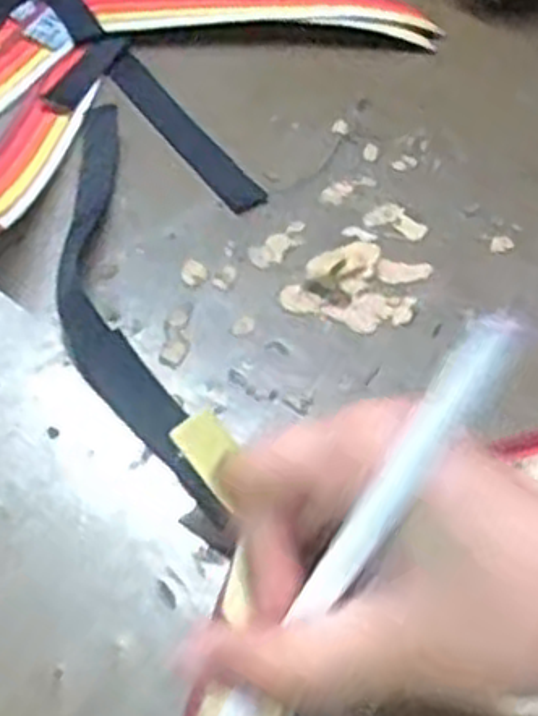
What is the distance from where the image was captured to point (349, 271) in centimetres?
44.5

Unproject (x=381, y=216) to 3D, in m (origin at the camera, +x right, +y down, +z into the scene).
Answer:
(0.051, -0.065, 0.469)

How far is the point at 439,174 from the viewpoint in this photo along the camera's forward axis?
0.488 m

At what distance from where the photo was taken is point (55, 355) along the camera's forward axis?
418 mm

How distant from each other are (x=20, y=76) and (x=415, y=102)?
20.2 centimetres

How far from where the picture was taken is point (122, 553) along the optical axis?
14.49 inches

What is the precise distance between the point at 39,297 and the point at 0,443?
2.64 inches

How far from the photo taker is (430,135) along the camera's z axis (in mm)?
507

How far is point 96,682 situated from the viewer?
0.344 meters

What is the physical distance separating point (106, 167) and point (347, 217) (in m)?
0.113

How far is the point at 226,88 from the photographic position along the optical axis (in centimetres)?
52.1

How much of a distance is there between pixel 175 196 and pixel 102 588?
0.187m

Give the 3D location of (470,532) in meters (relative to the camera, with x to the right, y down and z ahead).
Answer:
(0.048, 0.040, 0.250)

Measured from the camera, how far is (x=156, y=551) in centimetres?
36.8

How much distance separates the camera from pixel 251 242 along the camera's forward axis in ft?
1.510

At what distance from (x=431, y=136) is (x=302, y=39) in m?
0.099

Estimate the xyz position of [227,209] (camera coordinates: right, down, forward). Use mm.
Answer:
(-19, -68, 472)
